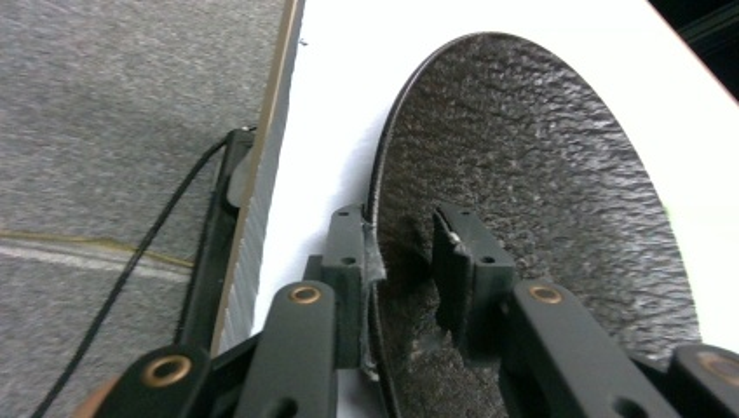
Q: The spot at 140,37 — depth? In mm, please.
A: approx. 593 millimeters
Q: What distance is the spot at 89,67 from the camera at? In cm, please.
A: approx. 54.1 centimeters
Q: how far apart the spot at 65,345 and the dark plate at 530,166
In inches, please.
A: approx. 21.6 inches
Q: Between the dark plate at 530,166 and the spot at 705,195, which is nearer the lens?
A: the dark plate at 530,166
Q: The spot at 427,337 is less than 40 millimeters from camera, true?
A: no
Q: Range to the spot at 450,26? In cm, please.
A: approx. 19.1 centimeters
